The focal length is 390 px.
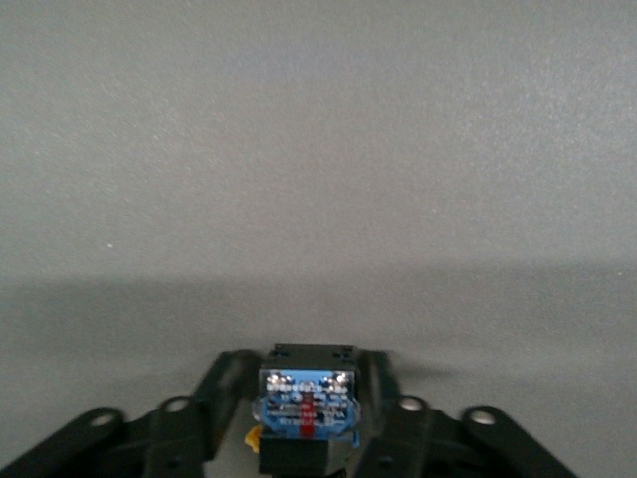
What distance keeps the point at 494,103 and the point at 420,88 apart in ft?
0.094

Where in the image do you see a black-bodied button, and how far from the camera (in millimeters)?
(304, 393), 125 millimeters

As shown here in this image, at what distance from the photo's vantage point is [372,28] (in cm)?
14.5

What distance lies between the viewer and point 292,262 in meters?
0.150

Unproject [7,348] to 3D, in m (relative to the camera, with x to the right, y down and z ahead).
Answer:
(-0.127, 0.043, 0.154)

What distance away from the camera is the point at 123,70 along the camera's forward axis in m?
0.148

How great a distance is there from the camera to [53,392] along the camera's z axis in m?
0.155

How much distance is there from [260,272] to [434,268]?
6.8 cm

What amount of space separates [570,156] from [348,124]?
0.282 ft

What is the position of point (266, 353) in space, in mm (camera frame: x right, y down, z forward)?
(-22, 45, 153)

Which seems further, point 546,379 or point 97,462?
point 546,379

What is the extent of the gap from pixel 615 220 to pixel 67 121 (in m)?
0.216

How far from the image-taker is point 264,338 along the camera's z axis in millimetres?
152

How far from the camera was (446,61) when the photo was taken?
0.145m

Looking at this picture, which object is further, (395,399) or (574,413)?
(574,413)

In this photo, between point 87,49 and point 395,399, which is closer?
point 395,399

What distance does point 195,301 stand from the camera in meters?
0.152

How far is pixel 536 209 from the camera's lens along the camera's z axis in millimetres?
148
